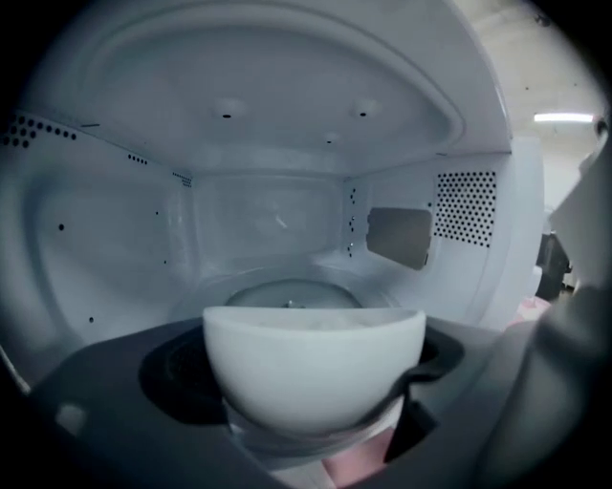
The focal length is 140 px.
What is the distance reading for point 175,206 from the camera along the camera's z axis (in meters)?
0.170

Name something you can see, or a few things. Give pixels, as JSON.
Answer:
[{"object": "glass turntable", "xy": [286, 293]}, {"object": "white bowl", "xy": [314, 368]}]
